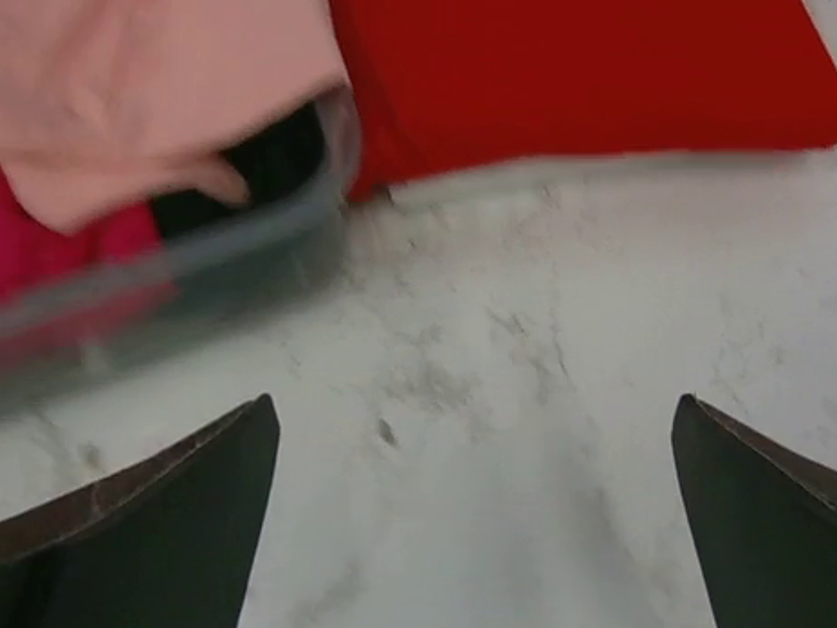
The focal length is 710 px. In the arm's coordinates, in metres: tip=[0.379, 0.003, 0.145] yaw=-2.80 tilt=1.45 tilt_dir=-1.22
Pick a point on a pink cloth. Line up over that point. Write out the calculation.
Pink cloth: pixel (110, 33)
Going straight down, the gripper lands at: (510, 575)
Gap right in the picture ≈ -0.159 m
Gap up in the picture ≈ 0.203 m
Picture right, in the arm's axes = (cos(yaw), sin(yaw)) = (cos(-2.80), sin(-2.80)) = (-0.942, -0.335)
Picture up, in the arm's axes = (-sin(yaw), cos(yaw)) = (0.335, -0.942)
Move = gap right × picture right + gap up × picture up = -0.159 × (-0.942, -0.335) + 0.203 × (0.335, -0.942) = (0.218, -0.138) m
Target = tip + move = (0.379, 0.003) + (0.218, -0.138) = (0.597, -0.135) m
Distance to move = √(0.218² + (-0.138)²) = 0.258 m
Already lined up (within 0.02 m)? 0.258 ≥ 0.02, so no
